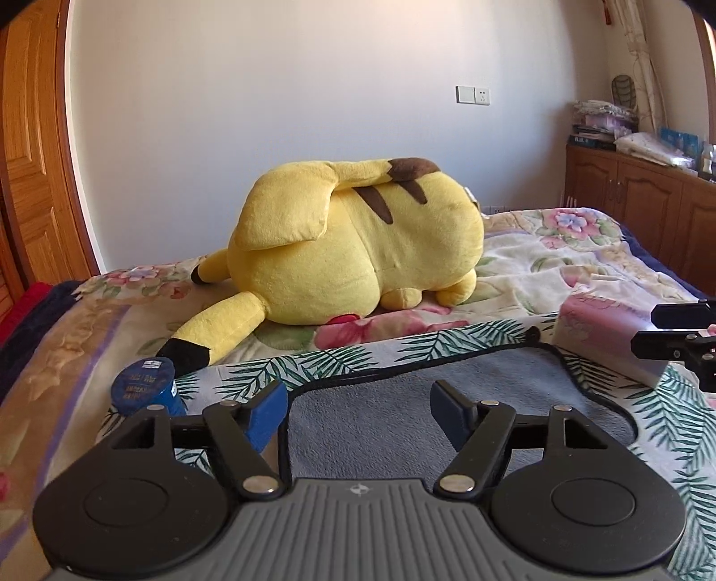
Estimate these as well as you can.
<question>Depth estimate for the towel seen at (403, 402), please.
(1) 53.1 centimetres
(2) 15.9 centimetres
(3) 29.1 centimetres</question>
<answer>3</answer>
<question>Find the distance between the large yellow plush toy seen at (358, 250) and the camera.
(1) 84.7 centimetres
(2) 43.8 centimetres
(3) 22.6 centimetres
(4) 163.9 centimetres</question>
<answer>2</answer>
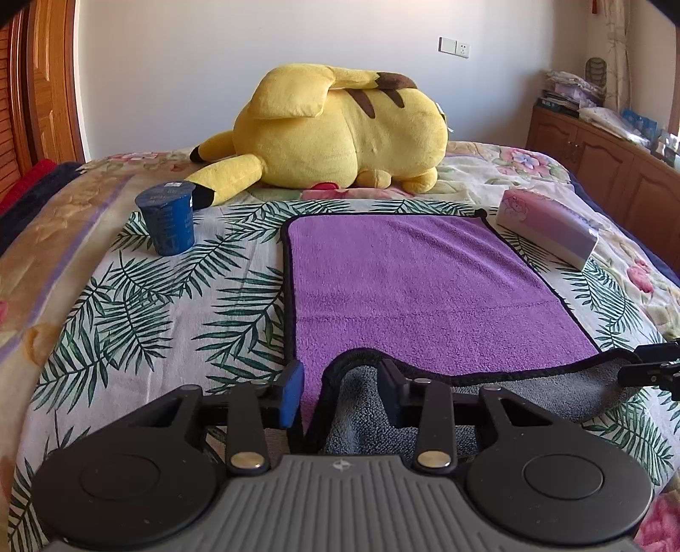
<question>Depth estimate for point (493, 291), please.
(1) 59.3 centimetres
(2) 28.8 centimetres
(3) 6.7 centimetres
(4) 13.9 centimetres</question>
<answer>2</answer>
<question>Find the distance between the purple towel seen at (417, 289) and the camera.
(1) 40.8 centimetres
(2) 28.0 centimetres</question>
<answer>2</answer>
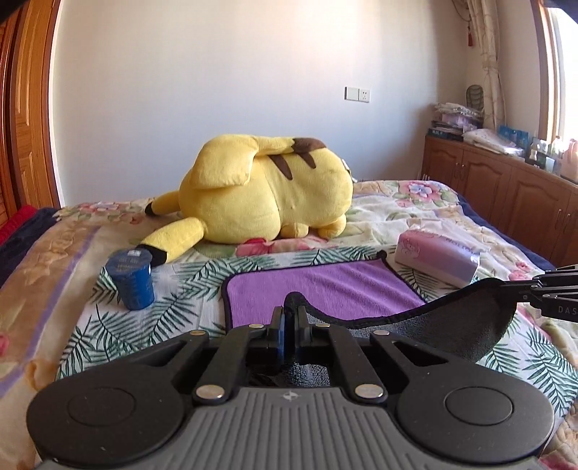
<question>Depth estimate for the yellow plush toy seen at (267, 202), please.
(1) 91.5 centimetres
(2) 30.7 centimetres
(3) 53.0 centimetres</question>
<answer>3</answer>
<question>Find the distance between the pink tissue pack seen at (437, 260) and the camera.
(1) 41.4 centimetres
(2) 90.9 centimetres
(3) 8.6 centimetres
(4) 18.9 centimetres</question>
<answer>1</answer>
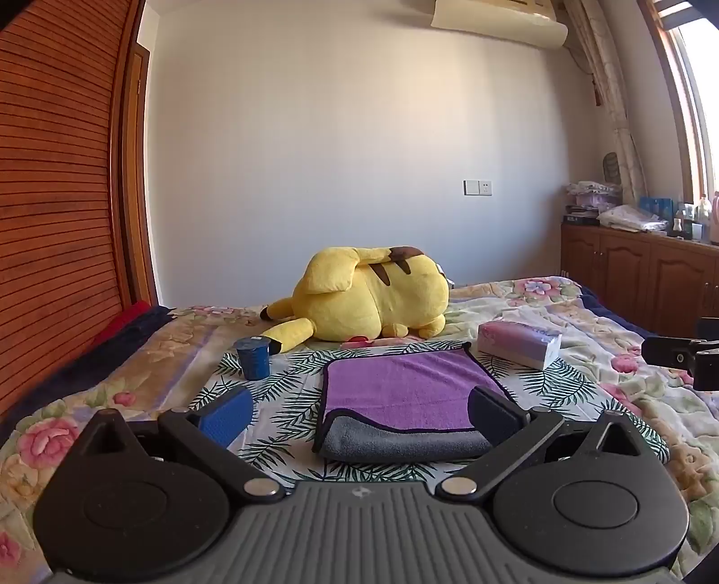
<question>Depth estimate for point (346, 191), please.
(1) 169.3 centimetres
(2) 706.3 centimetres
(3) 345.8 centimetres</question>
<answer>1</answer>
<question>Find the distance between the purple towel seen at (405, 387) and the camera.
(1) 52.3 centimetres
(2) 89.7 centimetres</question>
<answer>1</answer>
